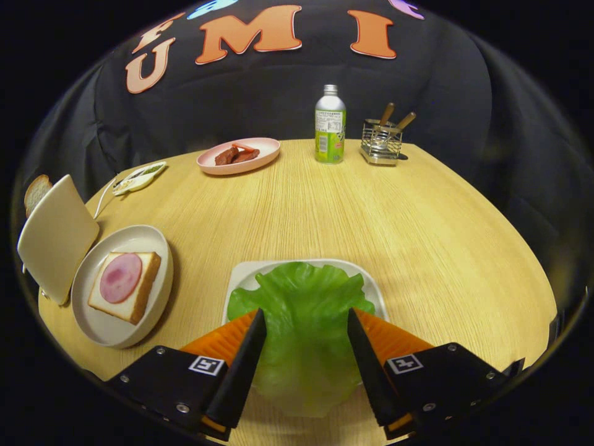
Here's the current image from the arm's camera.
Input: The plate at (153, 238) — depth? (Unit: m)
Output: Approximately 0.228 m
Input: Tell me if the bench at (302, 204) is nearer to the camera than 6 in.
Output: No
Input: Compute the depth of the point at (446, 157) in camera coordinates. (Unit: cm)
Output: Approximately 58.6 cm
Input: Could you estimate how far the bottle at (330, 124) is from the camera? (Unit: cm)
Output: Approximately 34.2 cm
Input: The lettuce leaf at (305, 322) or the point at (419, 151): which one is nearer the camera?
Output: The lettuce leaf at (305, 322)
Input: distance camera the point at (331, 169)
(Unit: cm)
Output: Approximately 39.3 cm
